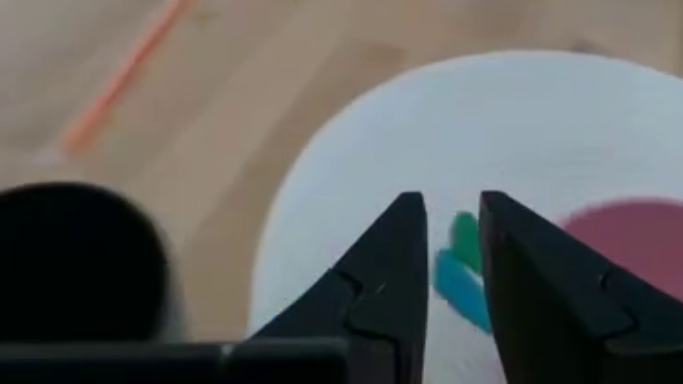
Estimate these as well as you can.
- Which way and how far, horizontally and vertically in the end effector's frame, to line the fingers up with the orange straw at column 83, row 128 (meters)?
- left 0.198 metres; down 0.077 metres
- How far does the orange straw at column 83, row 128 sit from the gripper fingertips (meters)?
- approx 0.314 metres
